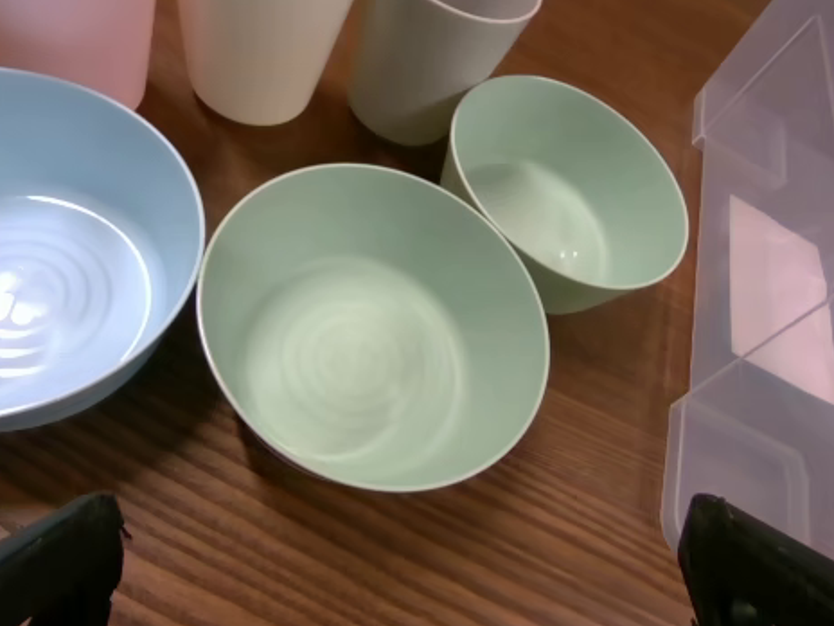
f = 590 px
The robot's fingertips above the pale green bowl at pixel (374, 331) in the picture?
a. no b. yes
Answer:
a.
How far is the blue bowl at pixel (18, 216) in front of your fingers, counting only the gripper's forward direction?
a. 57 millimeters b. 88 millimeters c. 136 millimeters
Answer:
c.
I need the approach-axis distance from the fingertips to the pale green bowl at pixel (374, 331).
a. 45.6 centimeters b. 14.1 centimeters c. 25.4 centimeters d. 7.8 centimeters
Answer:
b.
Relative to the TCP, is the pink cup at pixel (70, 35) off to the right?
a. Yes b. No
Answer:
b.
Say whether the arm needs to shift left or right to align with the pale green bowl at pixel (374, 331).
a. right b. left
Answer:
b.
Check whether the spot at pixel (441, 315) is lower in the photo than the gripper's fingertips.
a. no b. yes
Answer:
a.
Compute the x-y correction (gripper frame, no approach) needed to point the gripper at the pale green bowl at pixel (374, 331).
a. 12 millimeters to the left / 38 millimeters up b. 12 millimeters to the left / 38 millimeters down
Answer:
b.
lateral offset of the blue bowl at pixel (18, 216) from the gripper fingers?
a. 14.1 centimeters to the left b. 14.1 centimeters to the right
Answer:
a.
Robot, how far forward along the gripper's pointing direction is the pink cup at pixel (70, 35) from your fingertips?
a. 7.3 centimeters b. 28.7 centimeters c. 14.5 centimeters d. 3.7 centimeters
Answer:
c.
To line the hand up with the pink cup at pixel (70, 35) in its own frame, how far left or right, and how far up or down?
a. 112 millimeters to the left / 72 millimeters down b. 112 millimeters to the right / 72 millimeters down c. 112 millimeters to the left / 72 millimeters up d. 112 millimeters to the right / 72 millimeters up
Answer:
c.
